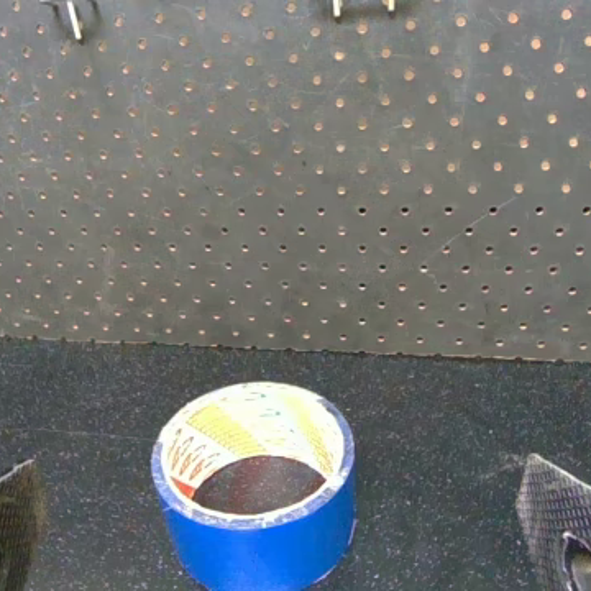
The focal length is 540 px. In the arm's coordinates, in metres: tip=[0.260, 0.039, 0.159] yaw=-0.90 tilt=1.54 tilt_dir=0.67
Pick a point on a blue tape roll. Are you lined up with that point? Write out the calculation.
Blue tape roll: pixel (271, 550)
Where the gripper would land, going straight down: below the picture
Error right in the picture: about -0.014 m
Error up in the picture: about 0.062 m
Picture right, in the arm's axes = (cos(yaw), sin(yaw)) = (cos(-0.90), sin(-0.90)) = (0.622, -0.783)
Picture up, in the arm's axes = (-sin(yaw), cos(yaw)) = (0.783, 0.622)
Move = error right * picture right + error up * picture up = -0.014 * (0.622, -0.783) + 0.062 * (0.783, 0.622) = (0.040, 0.050) m
New position = tip + move = (0.260, 0.039) + (0.040, 0.050) = (0.300, 0.089) m
Length of the move = sqrt(0.040^2 + 0.050^2) = 0.064 m
Lined up (within 0.02 m)? 0.064 >= 0.02, so no
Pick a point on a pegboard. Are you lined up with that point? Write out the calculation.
Pegboard: pixel (475, 178)
Where the gripper would land, going straight down: below the picture
Error right in the picture: about 0.106 m
Error up in the picture: about 0.235 m
Picture right, in the arm's axes = (cos(yaw), sin(yaw)) = (cos(-0.90), sin(-0.90)) = (0.622, -0.783)
Picture up, in the arm's axes = (-sin(yaw), cos(yaw)) = (0.783, 0.622)
Move = error right * picture right + error up * picture up = 0.106 * (0.622, -0.783) + 0.235 * (0.783, 0.622) = (0.250, 0.063) m
New position = tip + move = (0.260, 0.039) + (0.250, 0.063) = (0.510, 0.102) m
Length of the move = sqrt(0.250^2 + 0.063^2) = 0.258 m
Lined up (within 0.02 m)? 0.258 >= 0.02, so no
